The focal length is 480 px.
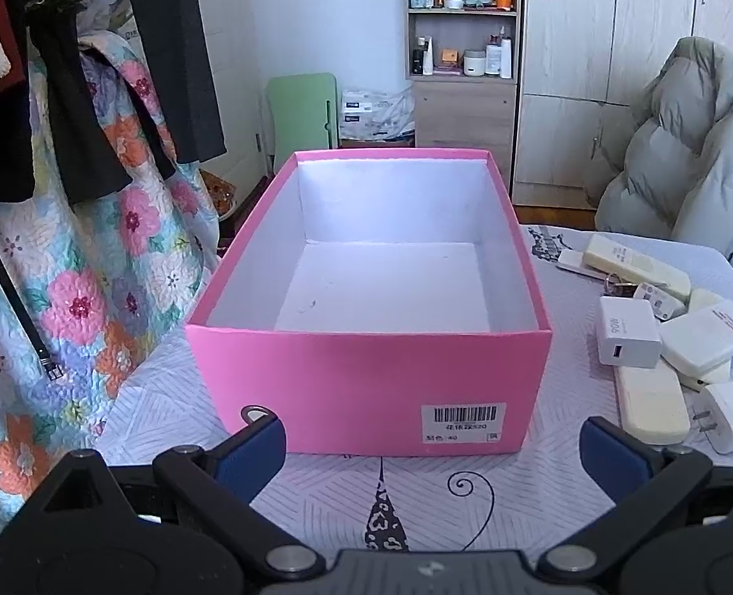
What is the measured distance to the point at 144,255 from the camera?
1.099 metres

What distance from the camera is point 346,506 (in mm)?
272

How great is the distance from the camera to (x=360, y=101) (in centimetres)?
210.4

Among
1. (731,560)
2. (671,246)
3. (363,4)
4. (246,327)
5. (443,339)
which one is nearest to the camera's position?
(731,560)

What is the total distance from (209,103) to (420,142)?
50.93 inches

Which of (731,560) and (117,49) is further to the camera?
(117,49)

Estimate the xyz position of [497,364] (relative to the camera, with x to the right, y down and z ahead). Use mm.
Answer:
(68, 35, 242)

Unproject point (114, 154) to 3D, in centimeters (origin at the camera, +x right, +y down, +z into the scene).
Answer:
(-56.0, -31.2, 90.9)

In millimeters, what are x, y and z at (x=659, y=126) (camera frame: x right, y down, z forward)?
(669, -410, 905)

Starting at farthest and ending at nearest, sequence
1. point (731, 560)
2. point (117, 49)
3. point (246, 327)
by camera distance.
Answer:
point (117, 49) > point (246, 327) > point (731, 560)

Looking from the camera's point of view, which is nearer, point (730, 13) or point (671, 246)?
point (671, 246)

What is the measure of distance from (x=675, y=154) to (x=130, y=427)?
109.5 centimetres

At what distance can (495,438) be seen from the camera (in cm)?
27.9

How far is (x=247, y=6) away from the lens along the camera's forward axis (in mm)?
2035

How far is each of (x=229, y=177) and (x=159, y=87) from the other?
1236mm

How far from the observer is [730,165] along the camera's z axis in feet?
2.136

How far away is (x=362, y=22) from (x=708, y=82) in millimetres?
1716

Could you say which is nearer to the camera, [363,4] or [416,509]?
[416,509]

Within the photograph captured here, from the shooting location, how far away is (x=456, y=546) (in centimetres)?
24.3

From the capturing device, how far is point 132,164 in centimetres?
103.0

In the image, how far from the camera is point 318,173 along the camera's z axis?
19.13 inches

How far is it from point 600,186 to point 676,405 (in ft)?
4.080

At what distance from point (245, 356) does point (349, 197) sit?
0.922 feet
